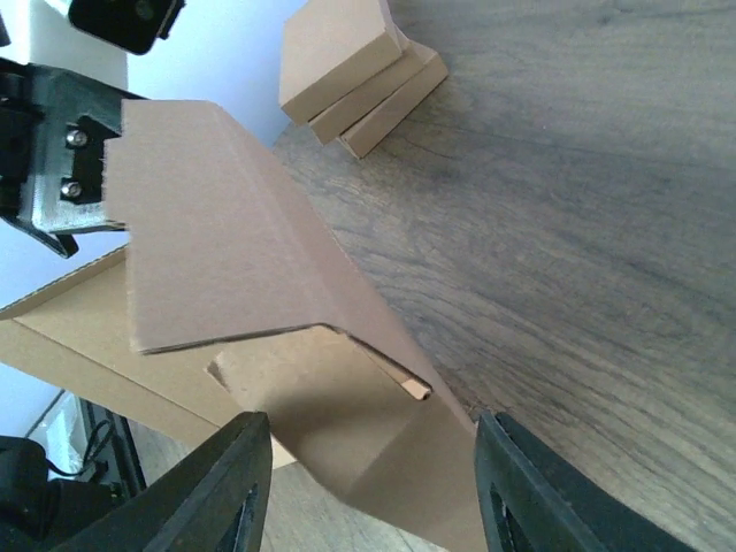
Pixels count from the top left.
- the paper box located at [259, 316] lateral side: Left.
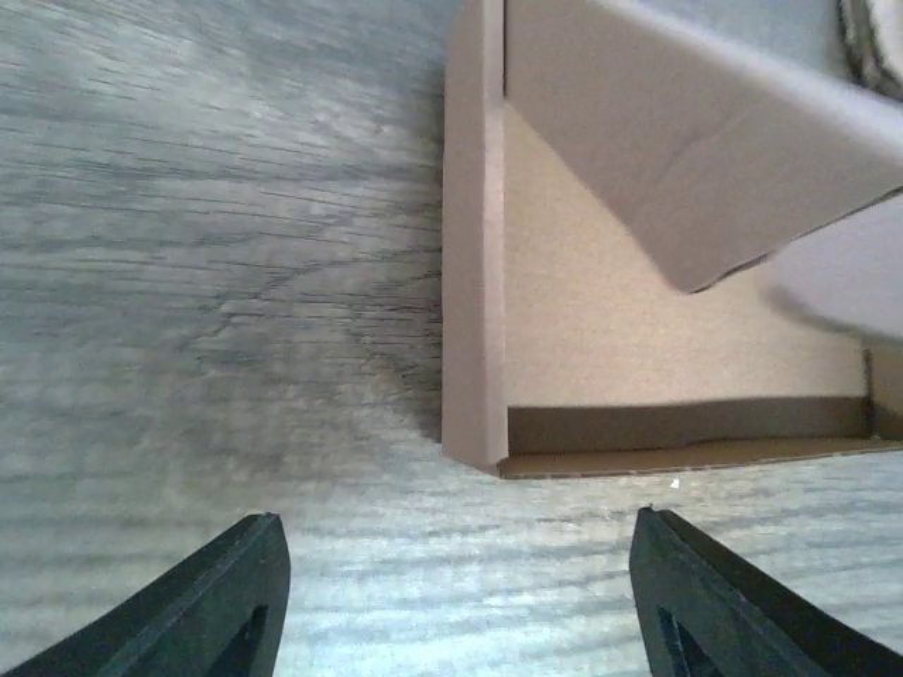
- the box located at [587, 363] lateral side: Right.
